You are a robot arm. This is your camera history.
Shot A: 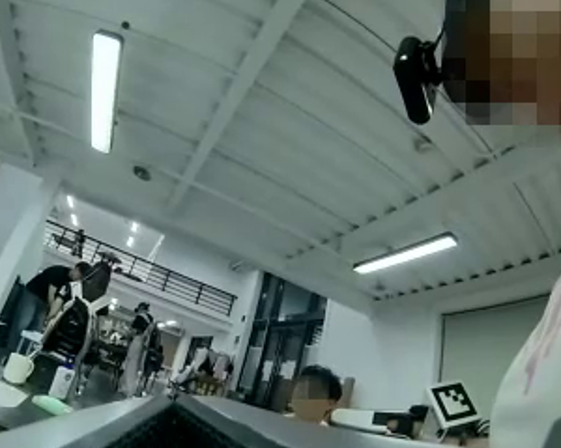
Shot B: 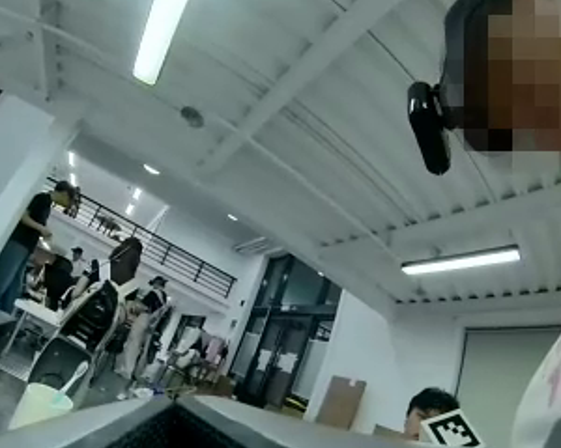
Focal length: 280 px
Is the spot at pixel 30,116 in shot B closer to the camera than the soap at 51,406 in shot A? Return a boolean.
false

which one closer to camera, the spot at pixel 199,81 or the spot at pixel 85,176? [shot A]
spot at pixel 199,81

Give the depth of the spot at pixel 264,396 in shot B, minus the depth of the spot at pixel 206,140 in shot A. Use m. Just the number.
3.05

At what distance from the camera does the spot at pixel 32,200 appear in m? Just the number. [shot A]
2.43

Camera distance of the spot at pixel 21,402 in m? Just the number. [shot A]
0.47

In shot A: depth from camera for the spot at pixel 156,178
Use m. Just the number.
3.05

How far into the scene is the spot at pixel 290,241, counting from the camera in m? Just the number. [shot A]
3.83

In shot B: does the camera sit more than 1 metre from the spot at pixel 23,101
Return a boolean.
true

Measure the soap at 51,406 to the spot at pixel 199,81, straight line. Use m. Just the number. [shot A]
2.17

